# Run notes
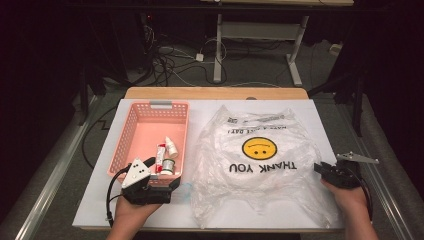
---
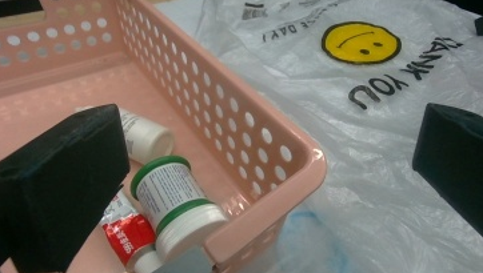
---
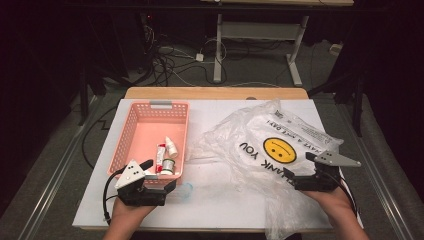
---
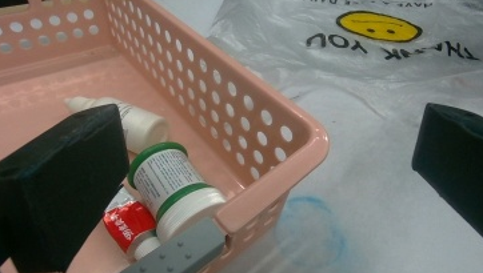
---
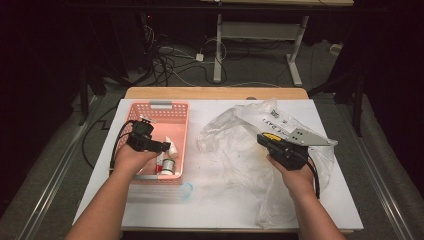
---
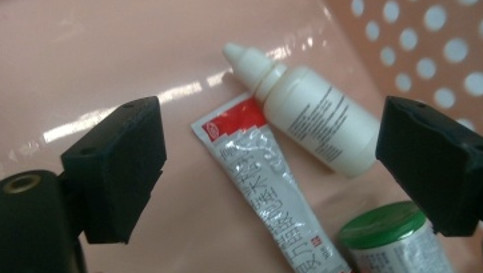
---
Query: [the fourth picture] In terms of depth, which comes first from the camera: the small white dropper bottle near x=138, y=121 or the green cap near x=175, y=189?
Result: green cap
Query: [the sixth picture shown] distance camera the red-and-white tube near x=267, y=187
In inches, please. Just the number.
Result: 5.0
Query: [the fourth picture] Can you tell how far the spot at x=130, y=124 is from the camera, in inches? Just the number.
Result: 7.8
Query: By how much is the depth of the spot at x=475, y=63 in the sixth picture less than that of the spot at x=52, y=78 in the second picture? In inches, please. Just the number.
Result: 7.2
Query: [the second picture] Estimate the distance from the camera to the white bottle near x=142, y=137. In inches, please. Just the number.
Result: 7.9
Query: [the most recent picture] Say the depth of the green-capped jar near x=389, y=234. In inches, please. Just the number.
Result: 4.2
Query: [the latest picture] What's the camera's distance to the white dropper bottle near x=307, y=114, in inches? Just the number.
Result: 4.7
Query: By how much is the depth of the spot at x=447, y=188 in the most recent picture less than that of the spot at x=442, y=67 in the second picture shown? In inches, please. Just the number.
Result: 10.3
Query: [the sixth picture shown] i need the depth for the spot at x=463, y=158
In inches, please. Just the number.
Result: 2.6
